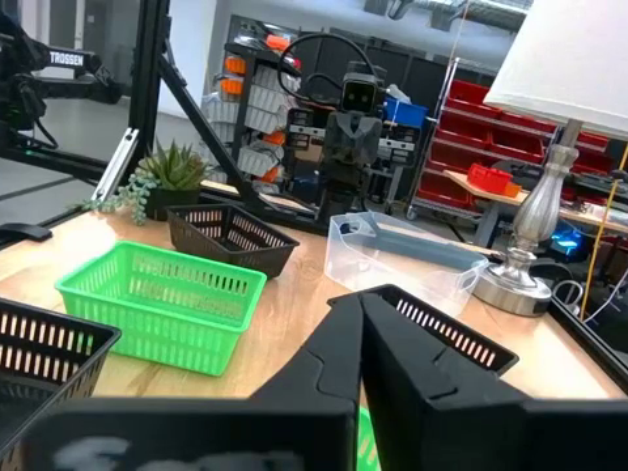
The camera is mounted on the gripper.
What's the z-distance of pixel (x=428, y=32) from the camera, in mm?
around 4251 millimetres

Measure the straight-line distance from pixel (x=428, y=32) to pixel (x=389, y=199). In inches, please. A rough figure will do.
around 68 inches

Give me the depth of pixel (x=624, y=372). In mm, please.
around 479 millimetres

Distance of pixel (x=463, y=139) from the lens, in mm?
around 4292 millimetres

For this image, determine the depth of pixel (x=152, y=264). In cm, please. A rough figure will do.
around 42 centimetres

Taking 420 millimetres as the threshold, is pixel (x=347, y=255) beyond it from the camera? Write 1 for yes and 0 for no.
1

